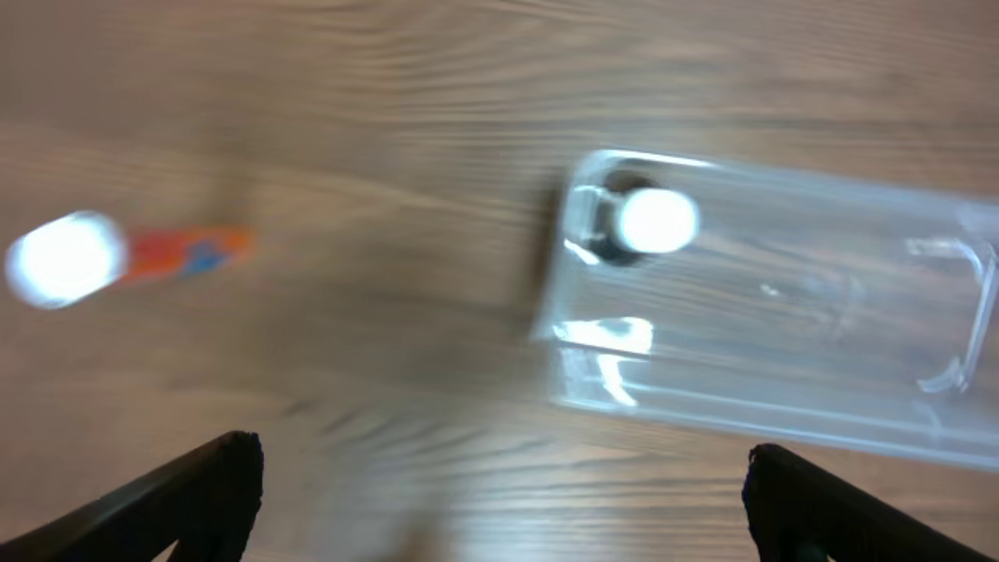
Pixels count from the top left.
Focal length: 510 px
Camera view: the white cap at (67, 258) left or right of the gripper?

Left

The gripper must shift which way to line up with the container at (771, 297), left or right?

Right

8.3 inches forward along the gripper axis — would that still leave it short of the white cap at (67, 258)? Yes or no?

No

